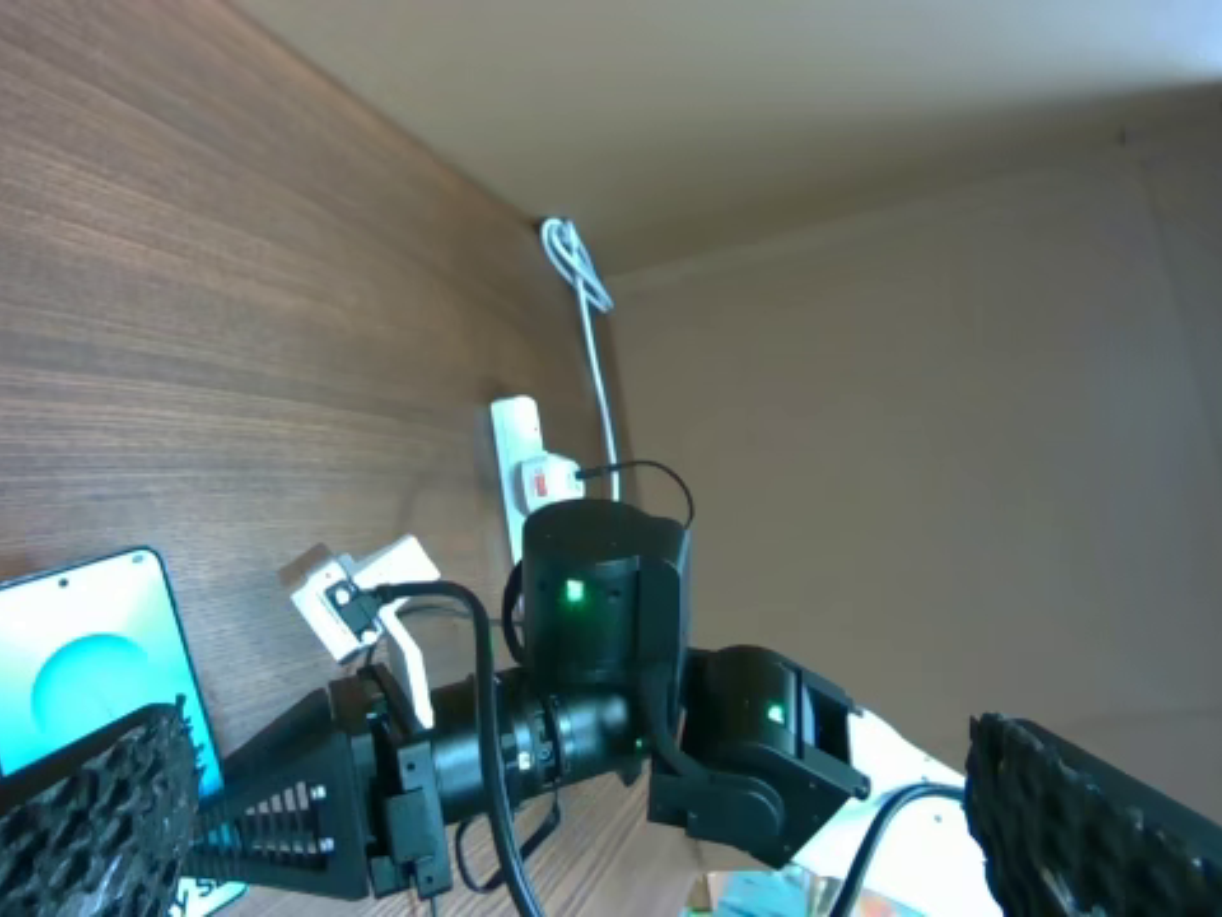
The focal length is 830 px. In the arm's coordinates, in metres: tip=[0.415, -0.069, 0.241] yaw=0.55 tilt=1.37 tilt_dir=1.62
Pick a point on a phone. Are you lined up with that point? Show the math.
Phone: pixel (67, 635)
Where the gripper would land, going straight down: left of the image
Gap right in the image ≈ 0.099 m
Gap up in the image ≈ 0.086 m
Image right, in the arm's axes = (cos(yaw), sin(yaw)) = (cos(0.55), sin(0.55)) = (0.853, 0.523)
Image up, in the arm's axes = (-sin(yaw), cos(yaw)) = (-0.523, 0.853)
Move = gap right · image right + gap up · image up = 0.099 · (0.853, 0.523) + 0.086 · (-0.523, 0.853) = (0.039, 0.125) m
Target = tip + move = (0.415, -0.069) + (0.039, 0.125) = (0.454, 0.056) m
Distance to move = √(0.039² + 0.125²) = 0.131 m
Lined up (within 0.02 m)? 0.131 ≥ 0.02, so no
